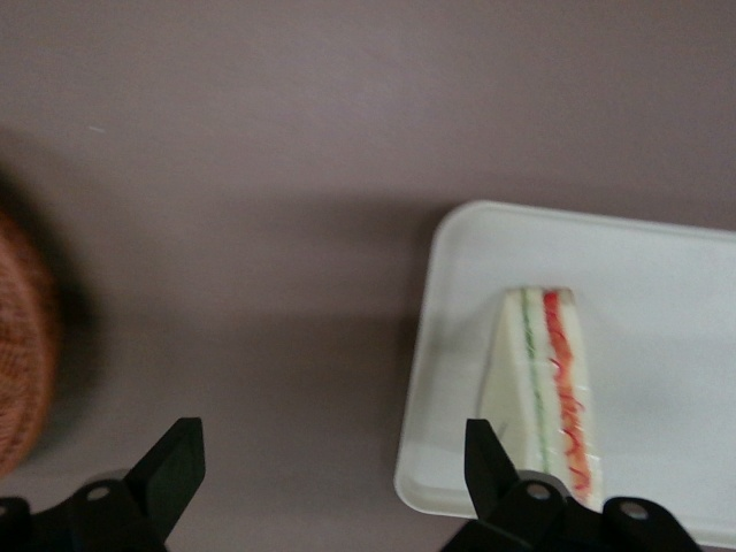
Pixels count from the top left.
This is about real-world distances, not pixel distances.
Give an estimate of the distance between pixel (307, 468) and pixel (527, 119). 12.8 in
Which is the more distant of pixel (527, 119) and pixel (328, 368)? Pixel (328, 368)
which one is more distant pixel (307, 468) or pixel (485, 167) Pixel (307, 468)
So how far away from us is pixel (421, 161) in this picture? 12.1 in
